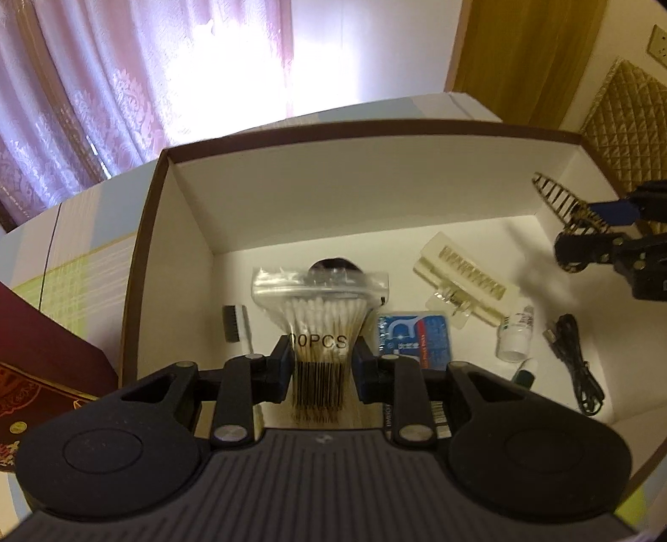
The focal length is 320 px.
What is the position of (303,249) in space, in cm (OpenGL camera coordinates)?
(-2.5, 1.8, -26.5)

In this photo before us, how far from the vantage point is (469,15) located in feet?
1.03

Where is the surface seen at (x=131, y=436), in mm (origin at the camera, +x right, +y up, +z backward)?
(-43, -36, -50)

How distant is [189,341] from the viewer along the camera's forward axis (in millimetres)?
171

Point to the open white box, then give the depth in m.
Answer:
(289, 199), 0.220 m

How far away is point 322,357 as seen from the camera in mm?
139

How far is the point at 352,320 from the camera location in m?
0.15

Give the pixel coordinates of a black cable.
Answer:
[576, 360]

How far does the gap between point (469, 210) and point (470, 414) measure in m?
0.24

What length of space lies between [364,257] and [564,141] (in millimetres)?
210

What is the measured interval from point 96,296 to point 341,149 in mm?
254

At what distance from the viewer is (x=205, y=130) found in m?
1.16

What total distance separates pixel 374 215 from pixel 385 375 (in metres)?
0.17

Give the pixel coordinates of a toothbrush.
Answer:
(236, 324)

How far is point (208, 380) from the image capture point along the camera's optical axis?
90 millimetres

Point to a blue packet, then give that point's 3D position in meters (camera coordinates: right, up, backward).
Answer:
(417, 339), at (0.054, -0.044, -0.197)

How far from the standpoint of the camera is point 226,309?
8.92 inches

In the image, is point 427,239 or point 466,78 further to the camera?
point 466,78

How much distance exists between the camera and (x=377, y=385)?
0.10 metres

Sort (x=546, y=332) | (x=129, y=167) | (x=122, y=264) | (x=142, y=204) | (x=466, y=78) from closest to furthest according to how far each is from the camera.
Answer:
1. (x=546, y=332)
2. (x=122, y=264)
3. (x=142, y=204)
4. (x=466, y=78)
5. (x=129, y=167)
